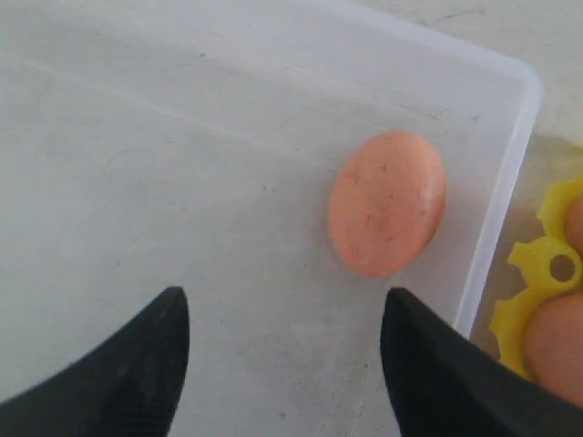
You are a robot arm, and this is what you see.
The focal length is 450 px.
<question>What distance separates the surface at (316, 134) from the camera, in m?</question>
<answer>0.210m</answer>
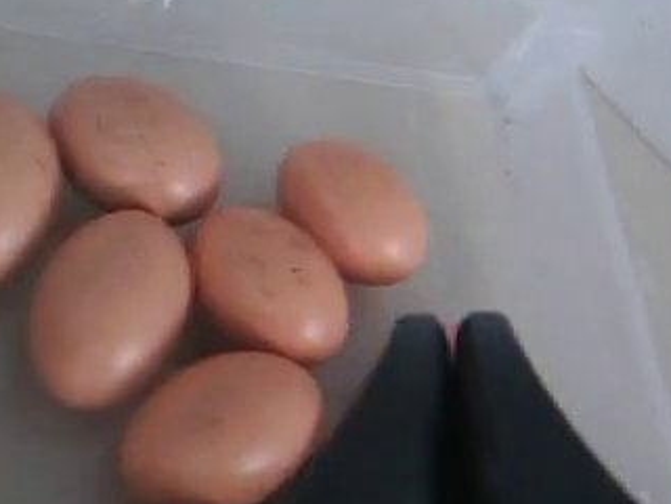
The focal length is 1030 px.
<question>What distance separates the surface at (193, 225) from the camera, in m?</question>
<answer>0.365m</answer>
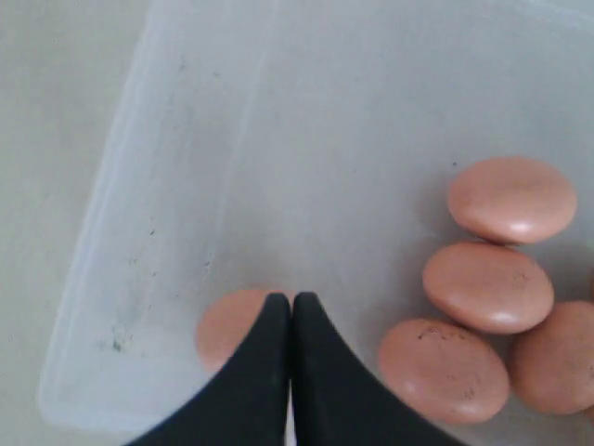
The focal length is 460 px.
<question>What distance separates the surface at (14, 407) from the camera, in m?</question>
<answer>0.208m</answer>
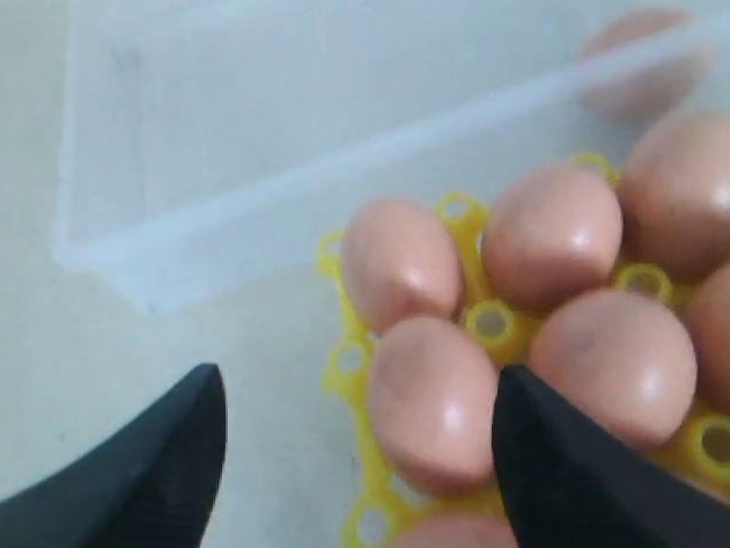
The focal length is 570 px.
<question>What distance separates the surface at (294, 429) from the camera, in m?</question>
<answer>0.234m</answer>
